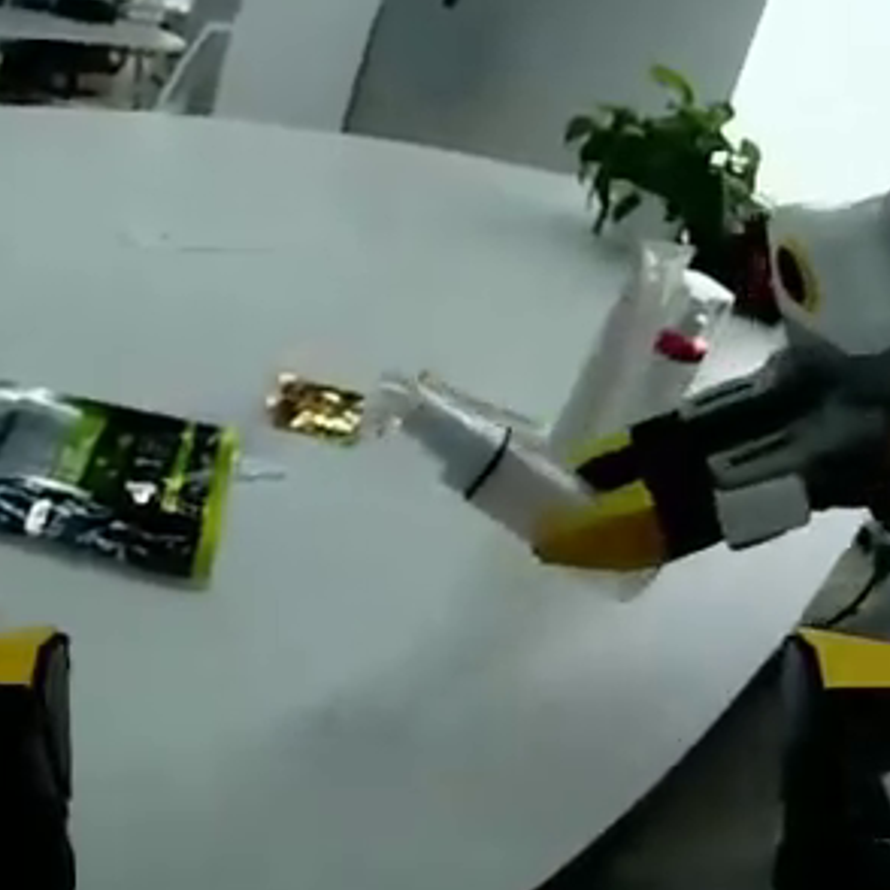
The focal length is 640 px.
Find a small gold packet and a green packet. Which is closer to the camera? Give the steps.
Small gold packet: pixel (325, 413), depth ≈ 42.9 cm
Green packet: pixel (122, 482), depth ≈ 30.9 cm
Comparison: 30.9 < 42.9
Closer to the camera: green packet
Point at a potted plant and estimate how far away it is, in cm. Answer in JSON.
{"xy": [673, 158], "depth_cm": 99.5}
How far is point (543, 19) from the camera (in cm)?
287.1
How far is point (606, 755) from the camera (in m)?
0.253
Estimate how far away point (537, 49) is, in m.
2.930
